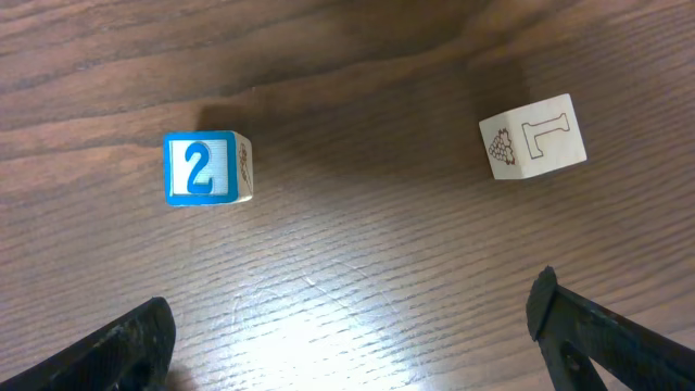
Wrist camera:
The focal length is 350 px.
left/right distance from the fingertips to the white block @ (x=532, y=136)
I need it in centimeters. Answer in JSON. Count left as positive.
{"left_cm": -8.1}
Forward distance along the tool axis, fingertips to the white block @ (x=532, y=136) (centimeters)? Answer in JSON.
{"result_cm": 7.7}
